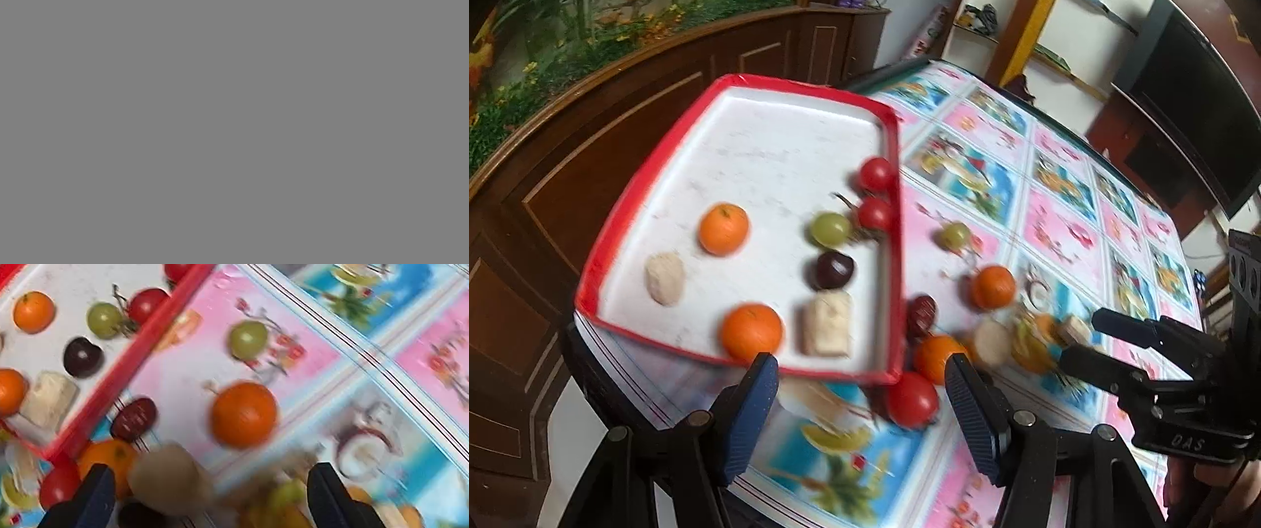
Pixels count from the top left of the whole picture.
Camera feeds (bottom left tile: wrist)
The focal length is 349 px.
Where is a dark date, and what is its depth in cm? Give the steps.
Location: (134, 417)
Endpoints: (121, 407), (146, 433)
Span in the image = √((146 - 121)² + (433 - 407)²) = 36 px
True span ≈ 2.1 cm
Distance = focal length × true span / span in the image = 349 × 2.1 / 36 = 20.4 cm
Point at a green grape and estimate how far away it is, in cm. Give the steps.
Location: (249, 340)
Endpoints: (241, 360), (252, 320)
Span in the image = √((252 - 241)² + (360 - 320)²) = 41 px
True span ≈ 2.5 cm
Distance = focal length × true span / span in the image = 349 × 2.5 / 41 = 21.3 cm
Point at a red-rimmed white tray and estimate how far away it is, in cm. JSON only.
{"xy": [157, 326], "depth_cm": 22.0}
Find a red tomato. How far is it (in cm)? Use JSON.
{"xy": [59, 484], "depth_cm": 16.7}
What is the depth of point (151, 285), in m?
0.268
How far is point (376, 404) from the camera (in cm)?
18.2
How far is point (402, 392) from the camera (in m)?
0.181
